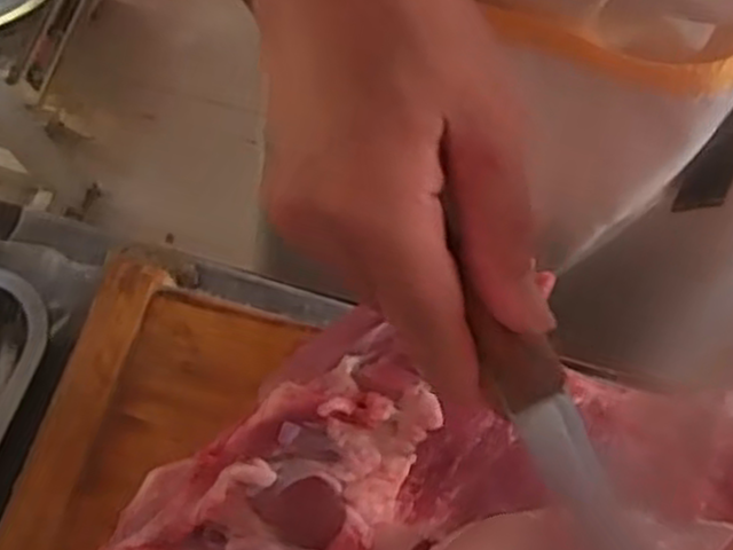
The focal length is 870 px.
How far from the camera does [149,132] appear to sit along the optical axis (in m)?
1.914

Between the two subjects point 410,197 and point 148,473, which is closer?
point 410,197

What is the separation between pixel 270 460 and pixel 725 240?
32.3 centimetres

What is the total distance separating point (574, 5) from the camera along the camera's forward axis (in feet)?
1.174

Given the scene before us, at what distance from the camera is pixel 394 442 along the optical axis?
0.371 metres

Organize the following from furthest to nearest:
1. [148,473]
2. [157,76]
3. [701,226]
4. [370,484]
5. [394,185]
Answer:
[157,76]
[701,226]
[148,473]
[370,484]
[394,185]

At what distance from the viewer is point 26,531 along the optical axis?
436 millimetres

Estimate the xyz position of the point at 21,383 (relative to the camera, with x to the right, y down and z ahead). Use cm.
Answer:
(-18.7, 5.8, 47.5)

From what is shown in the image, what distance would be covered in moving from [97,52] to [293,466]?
1.547 meters

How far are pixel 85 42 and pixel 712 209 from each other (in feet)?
4.777

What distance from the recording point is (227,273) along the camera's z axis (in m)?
0.537

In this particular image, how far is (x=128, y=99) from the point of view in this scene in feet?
6.045

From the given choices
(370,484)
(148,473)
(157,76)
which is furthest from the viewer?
(157,76)

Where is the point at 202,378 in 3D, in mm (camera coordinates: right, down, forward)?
(-88, 55, 467)

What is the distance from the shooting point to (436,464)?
1.243 feet

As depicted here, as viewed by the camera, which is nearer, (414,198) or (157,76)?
(414,198)

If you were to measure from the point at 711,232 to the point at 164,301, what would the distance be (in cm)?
33.0

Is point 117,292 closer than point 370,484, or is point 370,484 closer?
point 370,484

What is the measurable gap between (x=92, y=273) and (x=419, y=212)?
33.7 centimetres

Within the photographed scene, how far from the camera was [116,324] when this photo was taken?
47.2 centimetres

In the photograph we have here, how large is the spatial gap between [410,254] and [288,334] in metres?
0.229

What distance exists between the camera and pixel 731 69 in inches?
14.48

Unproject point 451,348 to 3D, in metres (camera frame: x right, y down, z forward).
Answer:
(0.025, 0.022, 0.262)
